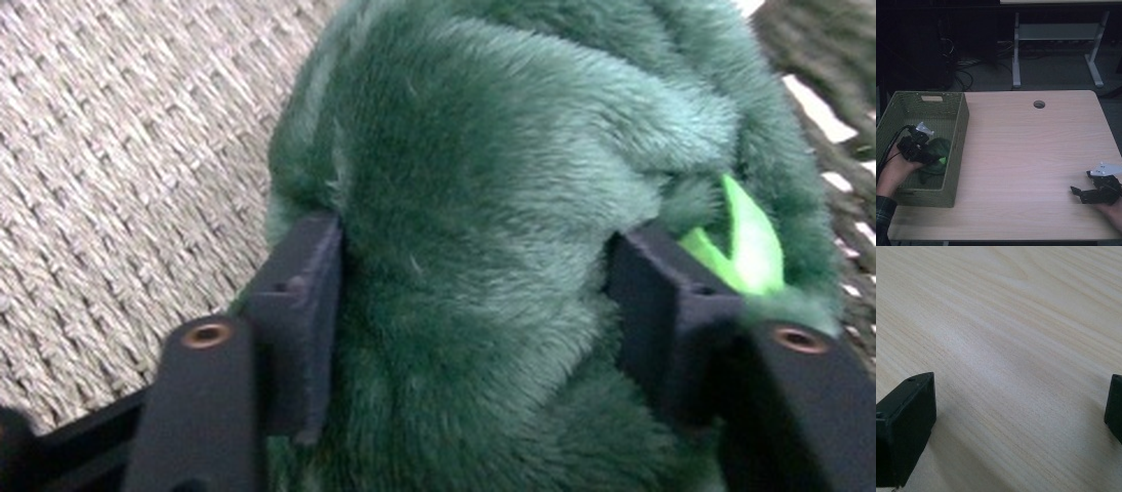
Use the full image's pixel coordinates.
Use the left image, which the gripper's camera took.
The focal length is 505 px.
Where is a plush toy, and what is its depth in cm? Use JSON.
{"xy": [513, 133], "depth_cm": 8.4}
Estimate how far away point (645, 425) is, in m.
0.078
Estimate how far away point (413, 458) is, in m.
0.082
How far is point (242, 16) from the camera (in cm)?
19.4
